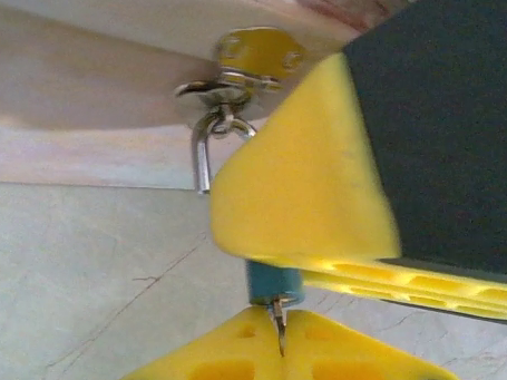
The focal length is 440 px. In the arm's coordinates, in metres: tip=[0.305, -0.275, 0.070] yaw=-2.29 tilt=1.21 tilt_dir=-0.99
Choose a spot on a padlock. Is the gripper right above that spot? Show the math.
Padlock: pixel (267, 283)
Spot straight below the gripper: (283, 336)
Gap right in the image ≈ -0.011 m
Gap up in the image ≈ 0.006 m
Image right, in the arm's axes = (cos(yaw), sin(yaw)) = (cos(-2.29), sin(-2.29)) = (-0.659, -0.752)
Image up, in the arm's axes = (-sin(yaw), cos(yaw)) = (0.752, -0.659)
Move = gap right * image right + gap up * image up = -0.011 * (-0.659, -0.752) + 0.006 * (0.752, -0.659) = (0.012, 0.004) m
Target = tip + move = (0.305, -0.275) + (0.012, 0.004) = (0.317, -0.271) m
Length of the move = sqrt(0.012^2 + 0.004^2) = 0.013 m
Lined up (within 0.02 m)? 0.013 < 0.02, so yes
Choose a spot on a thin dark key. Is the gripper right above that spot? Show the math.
Thin dark key: pixel (280, 319)
Spot straight below the gripper: (283, 336)
Gap right in the image ≈ -0.007 m
Gap up in the image ≈ 0.000 m
Image right, in the arm's axes = (cos(yaw), sin(yaw)) = (cos(-2.29), sin(-2.29)) = (-0.659, -0.752)
Image up, in the arm's axes = (-sin(yaw), cos(yaw)) = (0.752, -0.659)
Move = gap right * image right + gap up * image up = -0.007 * (-0.659, -0.752) + 0.000 * (0.752, -0.659) = (0.005, 0.005) m
Target = tip + move = (0.305, -0.275) + (0.005, 0.005) = (0.310, -0.270) m
Length of the move = sqrt(0.005^2 + 0.005^2) = 0.007 m
Lined up (within 0.02 m)? 0.007 < 0.02, so yes
